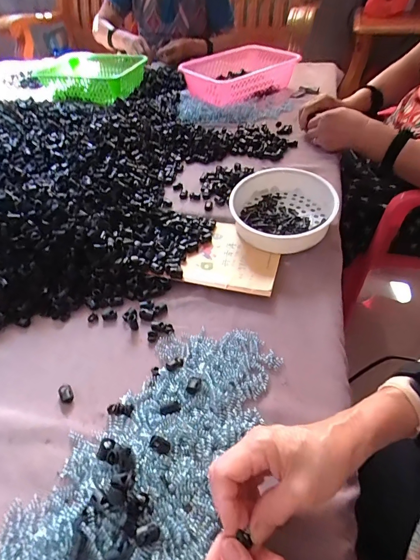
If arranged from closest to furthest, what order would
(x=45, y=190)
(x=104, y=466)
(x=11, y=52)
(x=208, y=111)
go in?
(x=104, y=466), (x=45, y=190), (x=208, y=111), (x=11, y=52)

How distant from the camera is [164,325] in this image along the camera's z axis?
44.9cm

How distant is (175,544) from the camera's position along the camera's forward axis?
0.936 ft

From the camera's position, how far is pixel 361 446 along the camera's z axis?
0.27 m

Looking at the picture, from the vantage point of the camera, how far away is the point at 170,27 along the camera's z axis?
1.26 meters

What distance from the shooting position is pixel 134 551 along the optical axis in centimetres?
27.9

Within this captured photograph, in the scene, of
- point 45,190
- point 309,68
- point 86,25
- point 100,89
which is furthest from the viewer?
point 86,25

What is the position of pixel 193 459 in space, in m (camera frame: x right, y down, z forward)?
(-0.016, 0.175, 0.329)

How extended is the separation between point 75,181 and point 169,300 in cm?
27.5

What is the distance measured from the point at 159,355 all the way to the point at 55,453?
0.15 meters

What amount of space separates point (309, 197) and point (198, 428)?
420mm

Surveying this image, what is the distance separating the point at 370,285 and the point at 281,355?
1.07 m

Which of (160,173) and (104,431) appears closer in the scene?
(104,431)

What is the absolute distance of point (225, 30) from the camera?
1.20 m

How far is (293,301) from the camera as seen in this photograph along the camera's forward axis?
466 millimetres

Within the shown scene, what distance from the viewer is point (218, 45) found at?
4.169 ft

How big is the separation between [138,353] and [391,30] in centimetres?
263.5

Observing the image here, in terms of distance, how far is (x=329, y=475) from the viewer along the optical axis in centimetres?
25.1

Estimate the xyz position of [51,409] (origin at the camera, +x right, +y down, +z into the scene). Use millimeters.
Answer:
(-181, 148, 388)

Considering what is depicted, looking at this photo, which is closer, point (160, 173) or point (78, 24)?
point (160, 173)

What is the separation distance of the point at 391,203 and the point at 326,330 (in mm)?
414

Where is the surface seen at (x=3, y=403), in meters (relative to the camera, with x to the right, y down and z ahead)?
(-0.241, 0.145, 0.395)

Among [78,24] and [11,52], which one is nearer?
[11,52]
